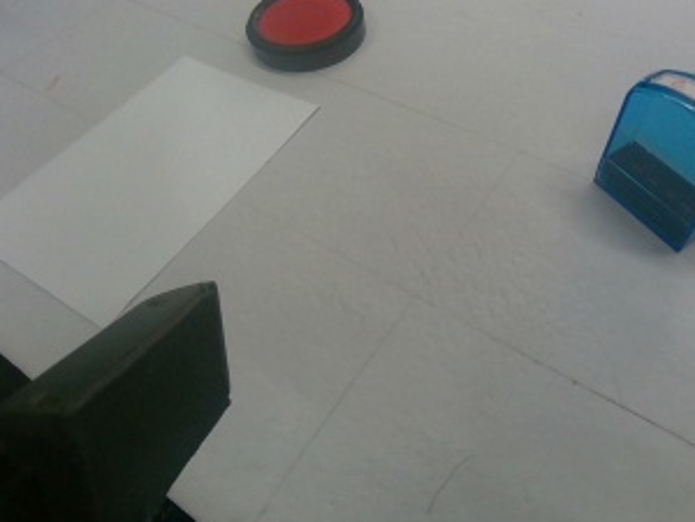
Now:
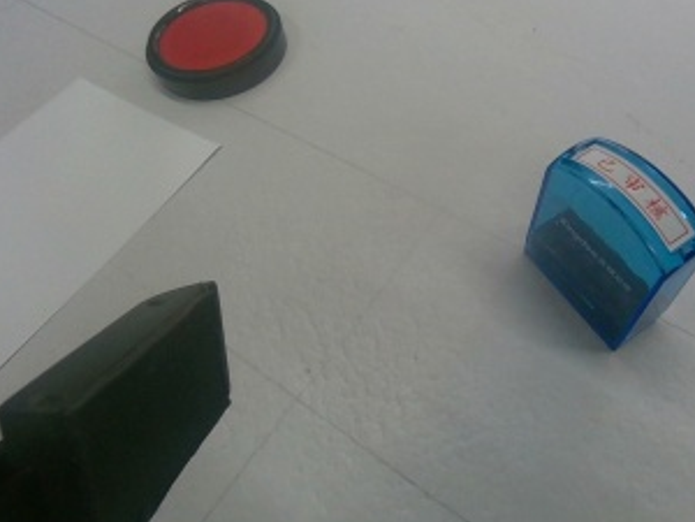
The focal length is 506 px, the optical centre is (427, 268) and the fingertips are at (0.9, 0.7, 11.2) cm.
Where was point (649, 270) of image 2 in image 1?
out of view
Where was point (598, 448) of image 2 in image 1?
[675, 324]
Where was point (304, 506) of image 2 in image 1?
[433, 374]
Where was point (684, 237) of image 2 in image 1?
out of view
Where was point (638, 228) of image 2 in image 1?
out of view
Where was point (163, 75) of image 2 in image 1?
[263, 49]
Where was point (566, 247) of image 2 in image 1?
[635, 167]
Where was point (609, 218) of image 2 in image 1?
[683, 123]
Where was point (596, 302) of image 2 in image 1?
[661, 211]
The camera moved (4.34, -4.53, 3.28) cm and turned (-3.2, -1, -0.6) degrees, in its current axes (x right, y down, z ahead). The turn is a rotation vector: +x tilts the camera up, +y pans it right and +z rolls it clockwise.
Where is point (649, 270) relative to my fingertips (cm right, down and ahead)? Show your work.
In image 1: out of view, so can't triangulate
Depth by eye: about 13.4 cm
Right of the camera = (x - centre x) * depth / focal length = (649 - 427) * 13.4 / 506 = 5.9 cm
Down from the camera = (y - centre y) * depth / focal length = (270 - 268) * 13.4 / 506 = 0.1 cm
Offset = (right, down, depth) - fingertips = (5.9, 0.1, 13.4) - (0.9, 0.7, 11.2) = (5.0, -0.6, 2.2) cm
Would the fingertips close on that exact spot? no
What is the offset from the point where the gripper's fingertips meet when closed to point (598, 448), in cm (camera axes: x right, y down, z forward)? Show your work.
In image 1: (675, 324)
Lens distortion: small
Without the rotation = (675, 324) rotated by (3.2, 1, 0.6) degrees = (684, 299)
Parallax in y = 299 - 448 = -149 px
Pixels from centre = 299 - 268 = 31 px
Depth = (focal length * move down - pixels from centre * move ahead) / parallax = (506 * (-4.53) - 31 * 3.28) / (-149) = (-2292.18 - 101.68) / (-149) = -2393.86 / (-149) = 16.1 cm
Right of the camera = (x - centre x) * depth / focal length = (598 - 427) * 16.1 / 506 = 5.4 cm
Down from the camera = (y - centre y) * depth / focal length = (448 - 268) * 16.1 / 506 = 5.7 cm
Offset = (right, down, depth) - fingertips = (5.4, 5.7, 16.1) - (0.9, 0.7, 11.2) = (4.5, 5.0, 4.9) cm
Would the fingertips close on that exact spot? no
